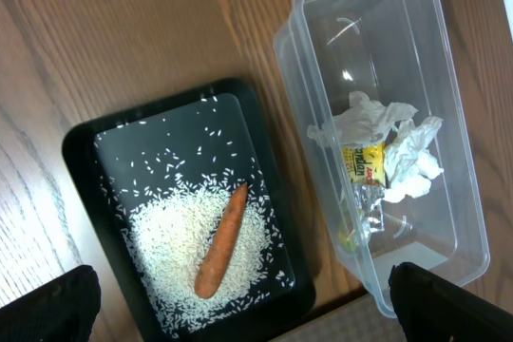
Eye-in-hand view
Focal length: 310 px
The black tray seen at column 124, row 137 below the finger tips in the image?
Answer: No.
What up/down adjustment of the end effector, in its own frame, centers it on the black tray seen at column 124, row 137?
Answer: Shift 37mm down.
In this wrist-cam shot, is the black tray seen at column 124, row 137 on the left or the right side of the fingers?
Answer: Confirmed: left.
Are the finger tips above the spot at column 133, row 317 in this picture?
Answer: Yes.
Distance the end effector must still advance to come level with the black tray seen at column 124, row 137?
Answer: Still 232mm.
